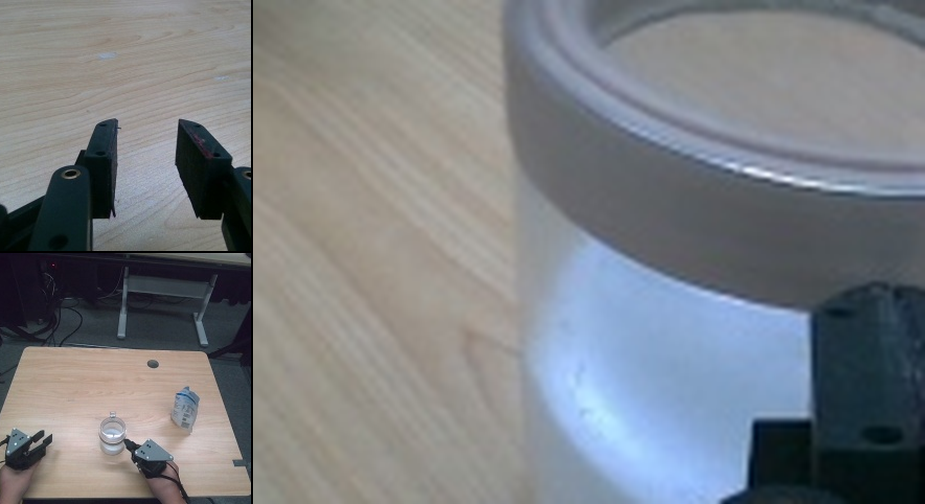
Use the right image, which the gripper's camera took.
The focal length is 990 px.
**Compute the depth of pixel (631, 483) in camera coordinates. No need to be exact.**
That's 14 centimetres.

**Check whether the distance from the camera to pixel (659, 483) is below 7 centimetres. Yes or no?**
no

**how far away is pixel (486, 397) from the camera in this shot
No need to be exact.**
Pixel (486, 397) sits about 20 centimetres away.

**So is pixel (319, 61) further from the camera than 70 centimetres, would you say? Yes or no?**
no

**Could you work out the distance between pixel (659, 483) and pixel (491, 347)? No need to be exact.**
~7 centimetres

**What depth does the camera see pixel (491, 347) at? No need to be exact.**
That's 21 centimetres.

